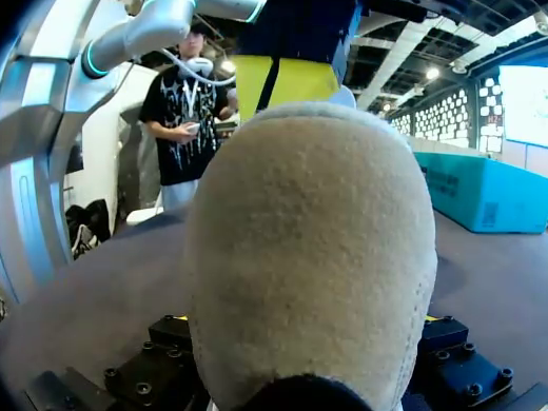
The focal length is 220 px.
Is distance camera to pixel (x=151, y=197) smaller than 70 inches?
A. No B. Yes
A
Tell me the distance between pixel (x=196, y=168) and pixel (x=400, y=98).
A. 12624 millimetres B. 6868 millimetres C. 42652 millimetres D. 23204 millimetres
B
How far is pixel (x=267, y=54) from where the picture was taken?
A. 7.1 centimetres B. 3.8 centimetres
A
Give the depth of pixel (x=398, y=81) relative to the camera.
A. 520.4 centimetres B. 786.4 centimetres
A
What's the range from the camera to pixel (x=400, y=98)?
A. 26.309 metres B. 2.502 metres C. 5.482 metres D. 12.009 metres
C
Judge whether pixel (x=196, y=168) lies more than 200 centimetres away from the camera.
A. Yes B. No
B
